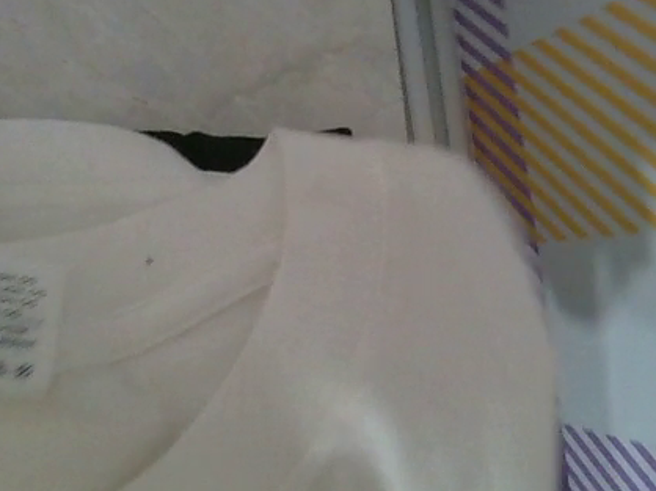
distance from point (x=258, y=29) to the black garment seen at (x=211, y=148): 0.055 m
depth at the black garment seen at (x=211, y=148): 0.197 m
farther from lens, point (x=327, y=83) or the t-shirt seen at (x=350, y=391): Point (x=327, y=83)
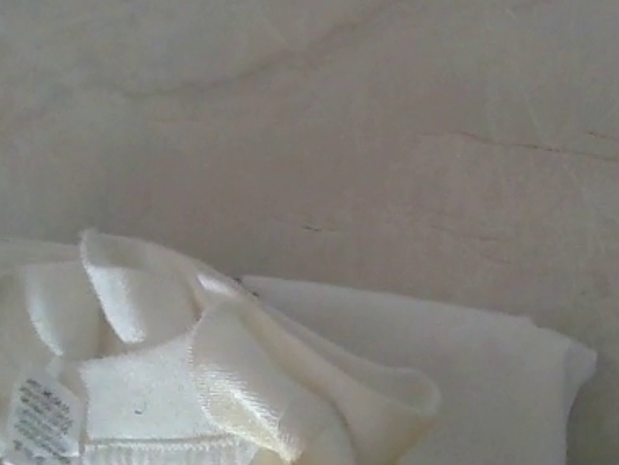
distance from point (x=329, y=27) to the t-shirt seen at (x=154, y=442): 0.176 m
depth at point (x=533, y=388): 0.173 m
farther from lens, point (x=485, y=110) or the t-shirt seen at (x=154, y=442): Point (x=485, y=110)
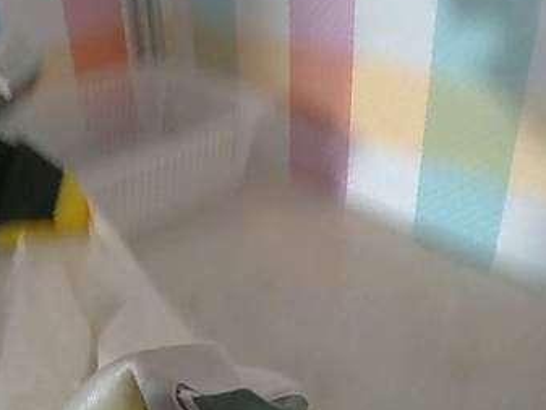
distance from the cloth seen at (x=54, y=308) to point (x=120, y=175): 0.267 m
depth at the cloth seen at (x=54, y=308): 0.342 m
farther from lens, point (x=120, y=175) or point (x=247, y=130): Point (x=247, y=130)
